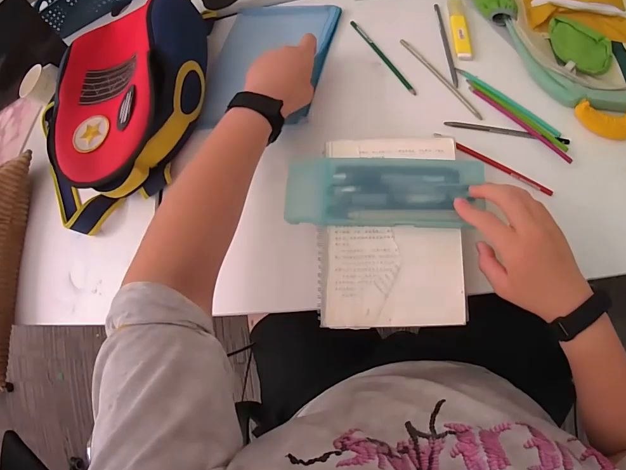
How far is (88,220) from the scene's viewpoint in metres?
0.547

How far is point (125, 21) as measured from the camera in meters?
0.558

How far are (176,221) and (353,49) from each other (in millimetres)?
366

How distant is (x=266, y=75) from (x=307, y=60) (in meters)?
0.054

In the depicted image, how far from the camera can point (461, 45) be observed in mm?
478

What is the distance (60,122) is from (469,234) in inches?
23.43

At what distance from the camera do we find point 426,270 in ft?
1.276

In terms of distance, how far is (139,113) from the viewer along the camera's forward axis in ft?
1.472

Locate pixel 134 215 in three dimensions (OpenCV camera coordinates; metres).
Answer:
(-0.278, -0.032, 0.559)

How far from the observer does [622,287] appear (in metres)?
1.005

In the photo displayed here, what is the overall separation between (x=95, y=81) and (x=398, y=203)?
0.514 metres

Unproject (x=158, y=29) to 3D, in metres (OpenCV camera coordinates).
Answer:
(-0.224, -0.283, 0.458)

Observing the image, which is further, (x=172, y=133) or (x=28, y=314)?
(x=28, y=314)

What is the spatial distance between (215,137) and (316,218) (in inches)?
5.35

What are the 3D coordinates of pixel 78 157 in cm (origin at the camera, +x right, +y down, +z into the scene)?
(-34.3, -11.2, 48.4)

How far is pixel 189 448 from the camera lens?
0.216m

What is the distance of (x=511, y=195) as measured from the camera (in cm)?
33.4

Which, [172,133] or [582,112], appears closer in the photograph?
[582,112]

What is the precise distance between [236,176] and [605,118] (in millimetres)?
466

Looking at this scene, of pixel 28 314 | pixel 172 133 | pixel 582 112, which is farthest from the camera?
pixel 28 314

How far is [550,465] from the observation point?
0.226m

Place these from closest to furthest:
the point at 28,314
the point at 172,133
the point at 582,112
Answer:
the point at 582,112 < the point at 172,133 < the point at 28,314

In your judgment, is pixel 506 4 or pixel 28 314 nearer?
pixel 506 4
